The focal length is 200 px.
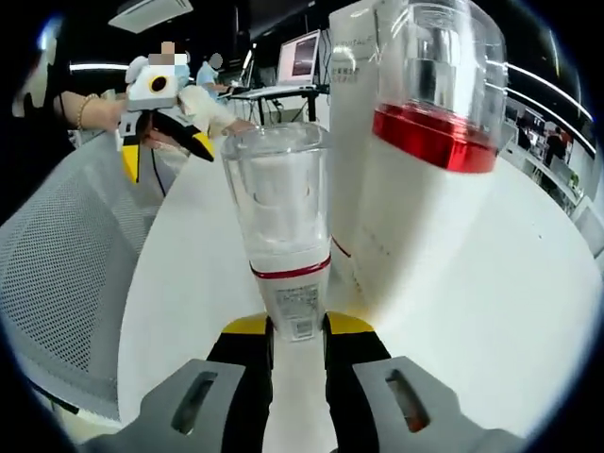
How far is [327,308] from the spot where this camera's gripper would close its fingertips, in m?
0.013

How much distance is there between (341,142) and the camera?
97mm

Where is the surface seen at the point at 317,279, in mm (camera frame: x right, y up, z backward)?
(7, -20, -75)

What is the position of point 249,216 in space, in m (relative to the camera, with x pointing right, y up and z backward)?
(-0.015, 0.003, -0.061)

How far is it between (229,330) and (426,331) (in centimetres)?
13.3

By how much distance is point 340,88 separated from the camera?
0.269 ft

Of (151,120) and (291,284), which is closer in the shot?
(291,284)

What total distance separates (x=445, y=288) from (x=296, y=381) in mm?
142

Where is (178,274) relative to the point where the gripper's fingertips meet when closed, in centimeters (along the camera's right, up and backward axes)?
(-12.9, 0.9, -3.9)

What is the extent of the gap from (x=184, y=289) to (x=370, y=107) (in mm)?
190

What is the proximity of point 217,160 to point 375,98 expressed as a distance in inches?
15.66

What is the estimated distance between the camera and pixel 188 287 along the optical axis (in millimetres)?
154

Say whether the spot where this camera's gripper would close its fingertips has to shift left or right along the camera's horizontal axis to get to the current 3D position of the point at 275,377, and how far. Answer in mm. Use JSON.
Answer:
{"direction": "left", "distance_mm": 27}

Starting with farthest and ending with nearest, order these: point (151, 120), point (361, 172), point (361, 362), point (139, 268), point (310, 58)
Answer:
point (310, 58), point (151, 120), point (139, 268), point (361, 172), point (361, 362)

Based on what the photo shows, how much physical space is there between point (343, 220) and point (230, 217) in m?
0.155

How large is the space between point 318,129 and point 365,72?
1.82 inches

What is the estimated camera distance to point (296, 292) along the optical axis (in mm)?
76

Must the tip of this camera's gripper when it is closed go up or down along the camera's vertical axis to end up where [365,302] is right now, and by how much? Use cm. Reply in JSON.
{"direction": "up", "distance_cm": 1.9}

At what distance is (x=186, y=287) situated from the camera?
0.155 metres

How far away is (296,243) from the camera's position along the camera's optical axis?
0.066 metres

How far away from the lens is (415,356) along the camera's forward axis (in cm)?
9.8

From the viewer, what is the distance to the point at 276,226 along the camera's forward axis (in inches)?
2.41

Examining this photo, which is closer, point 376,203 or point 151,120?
point 376,203

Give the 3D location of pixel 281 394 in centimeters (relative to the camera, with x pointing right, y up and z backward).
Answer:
(-1.1, -10.2, -9.0)

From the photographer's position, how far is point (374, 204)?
6.5 cm

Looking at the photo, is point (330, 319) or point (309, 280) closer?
point (309, 280)

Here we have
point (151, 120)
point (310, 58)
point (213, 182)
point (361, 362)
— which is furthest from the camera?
point (310, 58)
